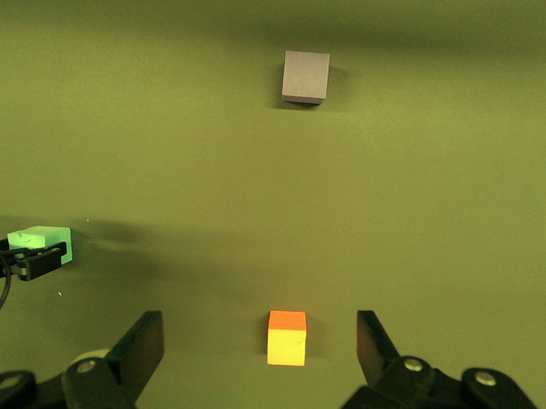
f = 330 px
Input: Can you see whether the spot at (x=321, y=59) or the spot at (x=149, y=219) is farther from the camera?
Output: Farther: the spot at (x=149, y=219)
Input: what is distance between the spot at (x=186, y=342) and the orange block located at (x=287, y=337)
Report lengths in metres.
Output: ~0.20 m
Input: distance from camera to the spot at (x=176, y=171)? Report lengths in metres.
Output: It's about 0.54 m away.
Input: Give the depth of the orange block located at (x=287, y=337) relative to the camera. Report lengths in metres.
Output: The camera is 0.52 m from the orange block located at (x=287, y=337).
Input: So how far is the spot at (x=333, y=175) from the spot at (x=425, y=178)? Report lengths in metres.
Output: I'd say 0.15 m.
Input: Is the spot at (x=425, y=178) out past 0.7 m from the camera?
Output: No.
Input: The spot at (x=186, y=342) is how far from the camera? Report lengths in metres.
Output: About 0.60 m.
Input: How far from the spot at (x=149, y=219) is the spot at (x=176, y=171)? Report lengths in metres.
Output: roughly 0.10 m
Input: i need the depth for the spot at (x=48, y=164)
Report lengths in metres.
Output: Somewhere near 0.55 m.
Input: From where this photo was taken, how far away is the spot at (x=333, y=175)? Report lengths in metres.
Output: Looks like 0.53 m.
